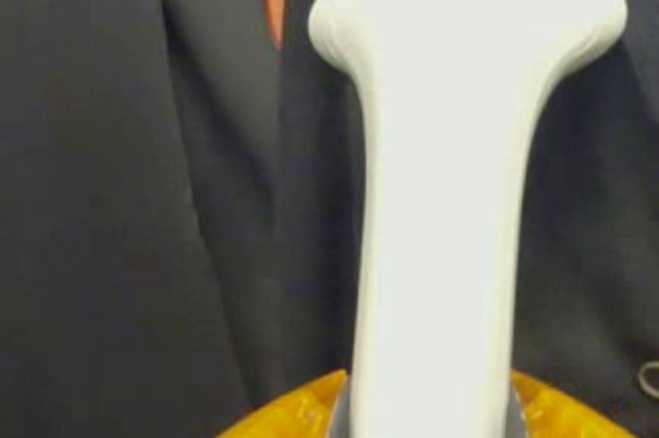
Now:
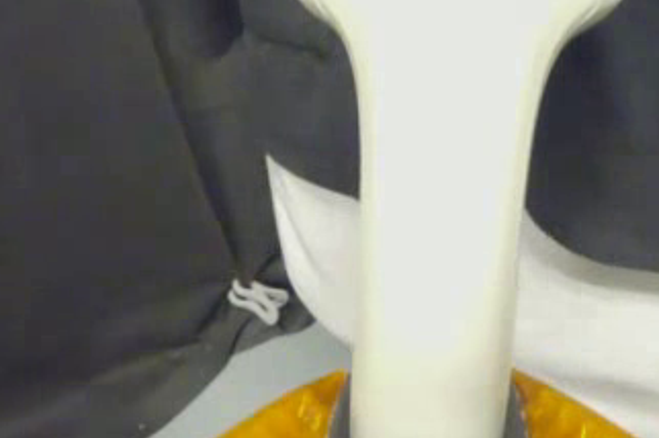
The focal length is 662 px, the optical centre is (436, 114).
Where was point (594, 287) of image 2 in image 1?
out of view
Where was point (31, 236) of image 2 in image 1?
out of view
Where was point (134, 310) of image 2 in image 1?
out of view
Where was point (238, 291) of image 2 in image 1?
out of view
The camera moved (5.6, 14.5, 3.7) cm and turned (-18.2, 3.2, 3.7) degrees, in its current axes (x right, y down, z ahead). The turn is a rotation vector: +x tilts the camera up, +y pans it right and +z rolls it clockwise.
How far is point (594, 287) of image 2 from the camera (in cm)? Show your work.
Match in image 1: out of view, so can't triangulate
Depth ≈ 32.2 cm
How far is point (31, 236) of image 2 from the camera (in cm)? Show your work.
Match in image 1: out of view, so can't triangulate
Depth ≈ 92.5 cm
